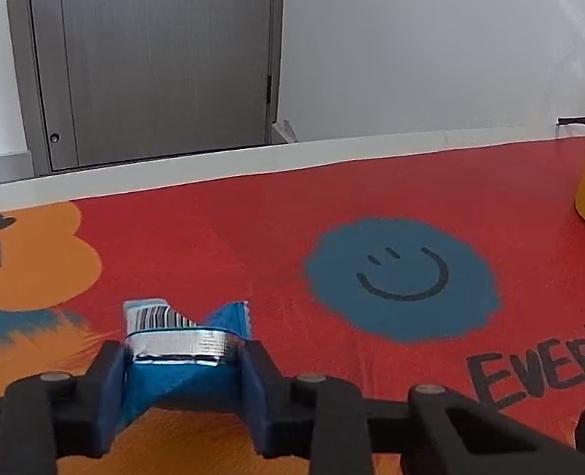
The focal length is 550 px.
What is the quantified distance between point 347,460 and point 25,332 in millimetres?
168

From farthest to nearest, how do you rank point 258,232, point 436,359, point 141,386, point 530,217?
point 530,217 → point 258,232 → point 436,359 → point 141,386

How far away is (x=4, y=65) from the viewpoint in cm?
143.9

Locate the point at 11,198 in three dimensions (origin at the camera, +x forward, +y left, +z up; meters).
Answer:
(0.279, 0.158, 0.022)

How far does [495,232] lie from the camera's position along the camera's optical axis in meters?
0.295

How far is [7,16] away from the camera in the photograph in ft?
4.463

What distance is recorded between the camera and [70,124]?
5.367 feet

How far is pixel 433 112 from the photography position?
110.0 cm

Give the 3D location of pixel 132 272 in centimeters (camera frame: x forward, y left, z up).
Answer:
(23.9, 7.2, -1.6)

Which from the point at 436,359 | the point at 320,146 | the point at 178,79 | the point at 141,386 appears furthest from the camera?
the point at 178,79

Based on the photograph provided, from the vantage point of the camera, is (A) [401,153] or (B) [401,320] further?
(A) [401,153]

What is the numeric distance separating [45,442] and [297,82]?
1714mm

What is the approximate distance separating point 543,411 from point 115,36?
1.644 metres

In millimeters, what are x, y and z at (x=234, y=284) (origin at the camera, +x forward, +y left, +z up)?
(240, 25, -21)

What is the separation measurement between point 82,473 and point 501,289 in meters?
0.202

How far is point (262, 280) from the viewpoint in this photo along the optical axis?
0.243 m

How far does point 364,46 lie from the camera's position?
1299mm

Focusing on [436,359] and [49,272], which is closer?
[436,359]

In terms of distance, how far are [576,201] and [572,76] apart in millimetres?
533

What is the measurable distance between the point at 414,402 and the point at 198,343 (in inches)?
2.48

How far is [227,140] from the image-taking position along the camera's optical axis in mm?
1910

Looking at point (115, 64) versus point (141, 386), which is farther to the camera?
point (115, 64)

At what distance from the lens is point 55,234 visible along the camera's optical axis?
25.5 centimetres
